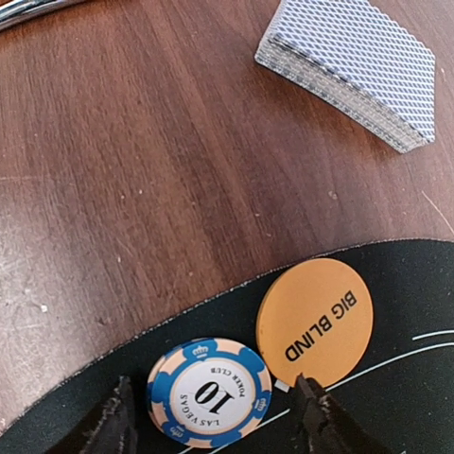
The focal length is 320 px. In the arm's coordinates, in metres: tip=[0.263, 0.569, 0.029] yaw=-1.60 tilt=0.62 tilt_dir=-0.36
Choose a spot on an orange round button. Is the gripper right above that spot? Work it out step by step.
Orange round button: pixel (315, 316)
Spot straight below the gripper: (214, 395)
Gap right in the image ≈ 0.037 m
Gap up in the image ≈ 0.023 m
Image right, in the arm's axes = (cos(yaw), sin(yaw)) = (cos(-1.60), sin(-1.60)) = (-0.029, -1.000)
Image up, in the arm's axes = (-sin(yaw), cos(yaw)) = (1.000, -0.029)
Move = gap right × image right + gap up × image up = 0.037 × (-0.029, -1.000) + 0.023 × (1.000, -0.029) = (0.022, -0.038) m
Goal = tip + move = (0.263, 0.569) + (0.022, -0.038) = (0.285, 0.531) m
Distance to move = √(0.022² + (-0.038)²) = 0.044 m
Lined up (within 0.02 m)? 0.044 ≥ 0.02, so no
